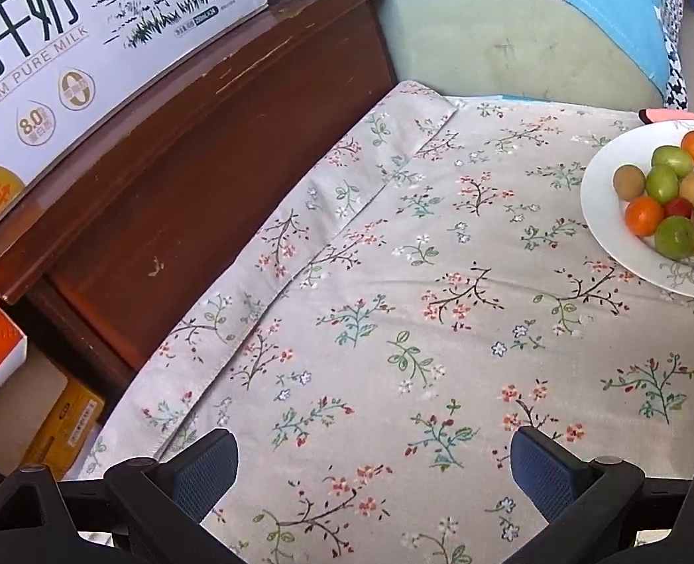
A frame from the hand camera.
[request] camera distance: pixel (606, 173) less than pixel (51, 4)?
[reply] No
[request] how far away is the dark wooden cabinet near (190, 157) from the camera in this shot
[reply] About 14.1 inches
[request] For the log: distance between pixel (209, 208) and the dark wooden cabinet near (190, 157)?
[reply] About 1.8 inches
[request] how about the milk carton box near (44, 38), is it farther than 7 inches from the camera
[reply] Yes
